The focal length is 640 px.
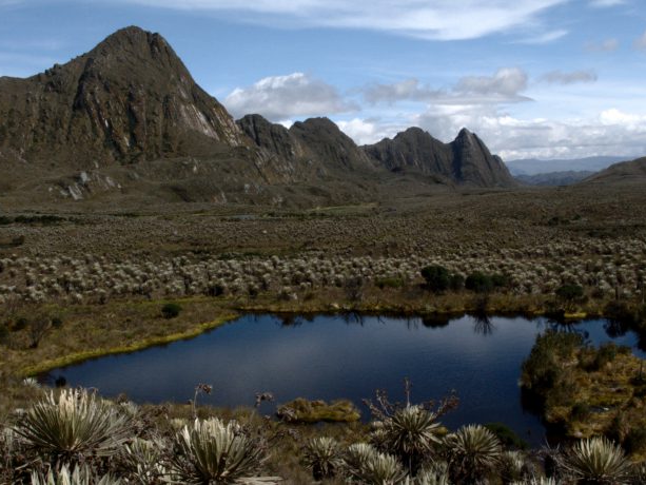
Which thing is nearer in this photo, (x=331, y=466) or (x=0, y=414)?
(x=331, y=466)

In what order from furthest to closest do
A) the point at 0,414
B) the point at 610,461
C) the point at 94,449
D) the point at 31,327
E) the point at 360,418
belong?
the point at 31,327 → the point at 360,418 → the point at 0,414 → the point at 610,461 → the point at 94,449

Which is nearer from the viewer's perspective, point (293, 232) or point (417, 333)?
point (417, 333)

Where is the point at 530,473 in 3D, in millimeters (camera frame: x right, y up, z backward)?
(3354, -3748, -10399)

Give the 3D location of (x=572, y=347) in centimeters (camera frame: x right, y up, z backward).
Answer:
(847, -357, -2187)

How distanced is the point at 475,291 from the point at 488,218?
4495 cm

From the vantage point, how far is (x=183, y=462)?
18.9 ft

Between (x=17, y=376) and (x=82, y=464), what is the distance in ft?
52.7

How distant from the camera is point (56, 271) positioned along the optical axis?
125 ft

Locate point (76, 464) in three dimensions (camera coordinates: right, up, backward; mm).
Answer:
(-2198, -1976, -5590)

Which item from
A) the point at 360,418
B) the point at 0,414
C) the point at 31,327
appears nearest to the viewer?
the point at 0,414

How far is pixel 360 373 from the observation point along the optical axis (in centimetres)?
2142

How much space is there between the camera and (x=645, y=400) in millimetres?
17341

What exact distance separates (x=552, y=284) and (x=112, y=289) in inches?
903

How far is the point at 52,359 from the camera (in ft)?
73.5

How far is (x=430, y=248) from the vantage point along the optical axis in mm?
51326

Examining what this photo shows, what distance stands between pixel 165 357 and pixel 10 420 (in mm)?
14152

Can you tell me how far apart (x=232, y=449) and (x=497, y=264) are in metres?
36.2

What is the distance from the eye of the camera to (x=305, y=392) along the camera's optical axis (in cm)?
1957

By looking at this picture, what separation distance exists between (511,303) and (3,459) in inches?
1071

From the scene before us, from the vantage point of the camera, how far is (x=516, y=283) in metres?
33.5

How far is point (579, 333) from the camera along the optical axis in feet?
81.7

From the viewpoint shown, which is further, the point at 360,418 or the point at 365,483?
the point at 360,418
